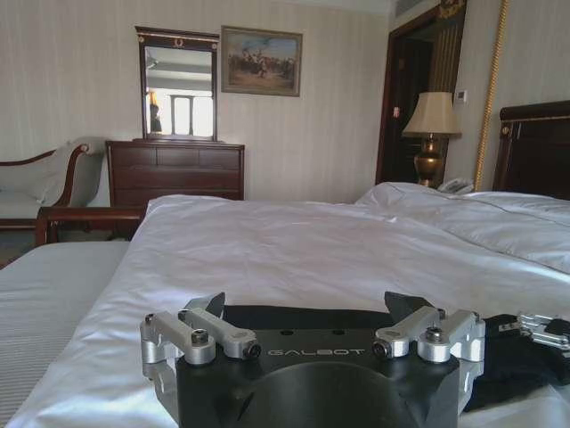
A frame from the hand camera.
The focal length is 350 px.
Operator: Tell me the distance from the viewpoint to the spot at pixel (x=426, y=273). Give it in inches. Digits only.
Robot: 34.0
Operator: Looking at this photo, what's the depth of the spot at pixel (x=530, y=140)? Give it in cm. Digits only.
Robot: 206.3
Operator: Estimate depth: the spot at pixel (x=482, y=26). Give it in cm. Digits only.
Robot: 247.0
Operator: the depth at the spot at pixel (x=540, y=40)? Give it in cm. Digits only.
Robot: 205.3
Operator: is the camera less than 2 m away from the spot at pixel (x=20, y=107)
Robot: No
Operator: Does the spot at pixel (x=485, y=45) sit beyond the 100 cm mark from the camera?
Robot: Yes
